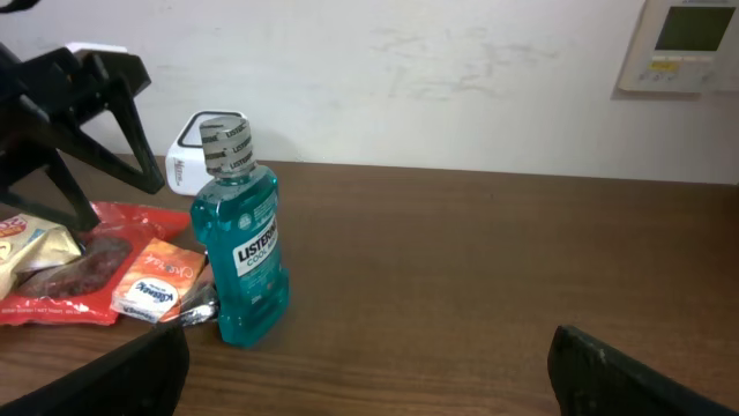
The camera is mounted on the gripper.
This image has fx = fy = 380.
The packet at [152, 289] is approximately 4.9cm in width.
